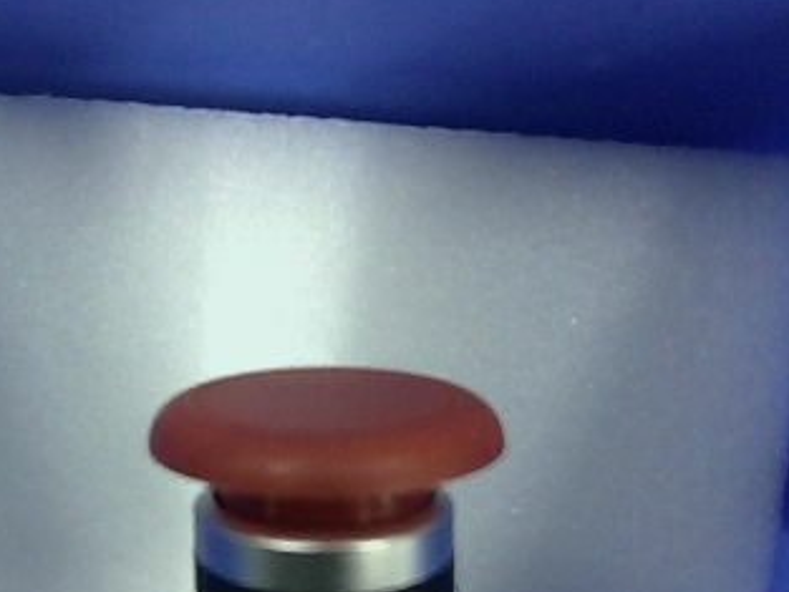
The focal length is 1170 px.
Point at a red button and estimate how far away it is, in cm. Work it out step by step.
Pixel: (306, 449)
Edges: (152, 450), (500, 450)
Size in pixels = 500 - 152 = 348 px
True size: about 4.2 cm
Distance = focal length * true size / size in pixels = 1170 * 4.2 / 348 = 14.1 cm
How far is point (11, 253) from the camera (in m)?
0.20
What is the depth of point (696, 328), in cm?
19.8
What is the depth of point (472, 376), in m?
0.20
